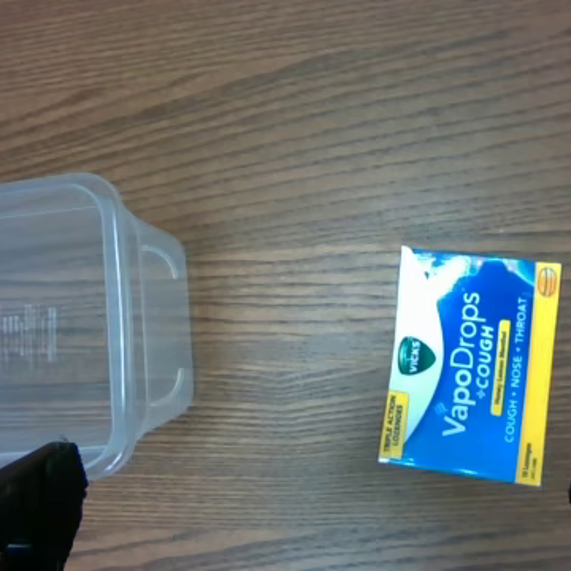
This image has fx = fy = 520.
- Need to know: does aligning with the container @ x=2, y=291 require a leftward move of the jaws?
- Yes
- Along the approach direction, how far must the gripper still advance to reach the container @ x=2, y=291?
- About 0.233 metres
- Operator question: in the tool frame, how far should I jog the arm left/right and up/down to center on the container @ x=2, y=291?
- 0.212 metres left, 0.074 metres down
